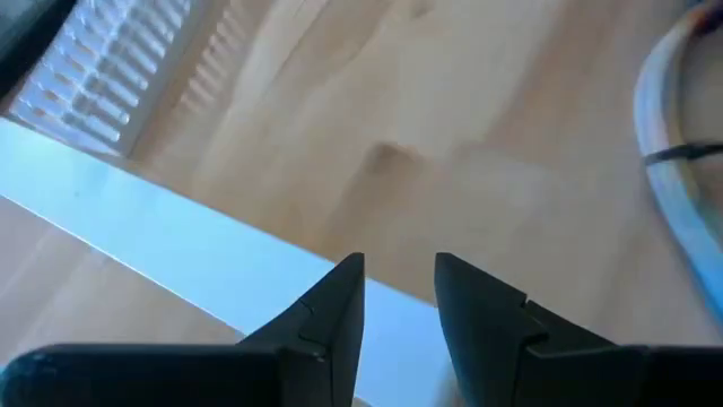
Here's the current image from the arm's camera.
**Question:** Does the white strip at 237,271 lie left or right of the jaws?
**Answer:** left

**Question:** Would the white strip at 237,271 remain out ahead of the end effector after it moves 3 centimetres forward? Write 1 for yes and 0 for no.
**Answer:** 0

